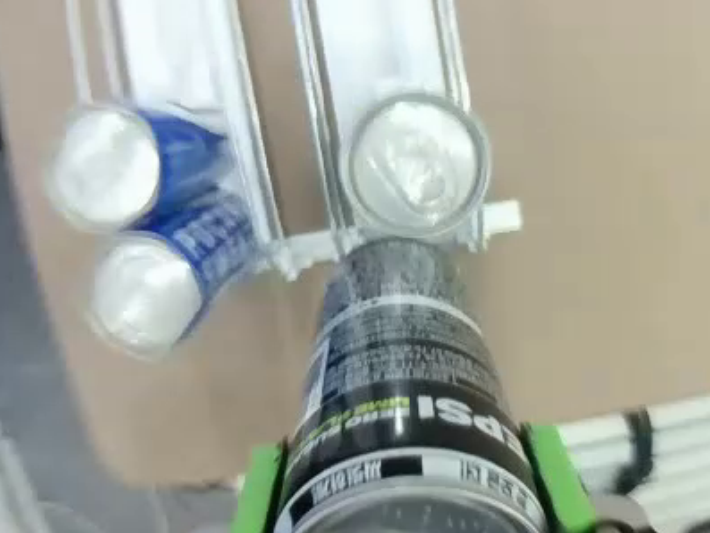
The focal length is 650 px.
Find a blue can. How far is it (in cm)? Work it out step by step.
Position in the image: (163, 270)
Edge pixels: (132, 231), (210, 304)
Span in the image = √((210 - 132)² + (304 - 231)²) = 107 px
Physical span ≈ 4.4 cm
Depth = focal length · physical span / span in the image = 650 · 4.4 / 107 = 26.7 cm
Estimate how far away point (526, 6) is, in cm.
35.3
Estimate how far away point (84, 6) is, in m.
0.35
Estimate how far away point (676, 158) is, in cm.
37.6
